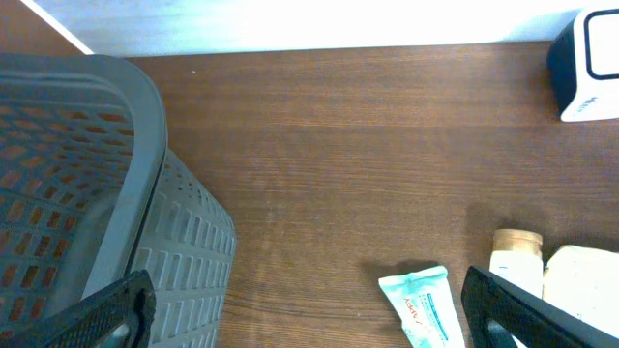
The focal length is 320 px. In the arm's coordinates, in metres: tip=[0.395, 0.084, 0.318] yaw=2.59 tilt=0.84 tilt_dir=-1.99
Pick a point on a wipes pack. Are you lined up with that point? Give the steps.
Wipes pack: at (418, 293)
Going straight down, the gripper lands at: (345, 294)
Offset right in the image ≈ 0.085 m
Offset up in the image ≈ 0.002 m
Image right, in the arm's axes = (cos(yaw), sin(yaw)) = (cos(2.59), sin(2.59)) = (-0.852, 0.524)
Image up, in the arm's axes = (-sin(yaw), cos(yaw)) = (-0.524, -0.852)
Move = offset right × image right + offset up × image up = 0.085 × (-0.852, 0.524) + 0.002 × (-0.524, -0.852) = (-0.073, 0.043) m
Goal = tip + move = (0.395, 0.084) + (-0.073, 0.043) = (0.322, 0.127) m
Length of the move = √((-0.073)² + 0.043²) = 0.085 m
Lined up (within 0.02 m)? 0.085 ≥ 0.02, so no
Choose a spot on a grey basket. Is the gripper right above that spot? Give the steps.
Grey basket: at (91, 168)
Going straight down, the gripper lands at: (345, 294)
Offset right in the image ≈ -0.316 m
Offset up in the image ≈ 0.145 m
Image right, in the arm's axes = (cos(yaw), sin(yaw)) = (cos(2.59), sin(2.59)) = (-0.852, 0.524)
Image up, in the arm's axes = (-sin(yaw), cos(yaw)) = (-0.524, -0.852)
Move = offset right × image right + offset up × image up = -0.316 × (-0.852, 0.524) + 0.145 × (-0.524, -0.852) = (0.193, -0.289) m
Goal = tip + move = (0.395, 0.084) + (0.193, -0.289) = (0.588, -0.205) m
Length of the move = √(0.193² + (-0.289)²) = 0.348 m
Lined up (within 0.02 m)? 0.348 ≥ 0.02, so no
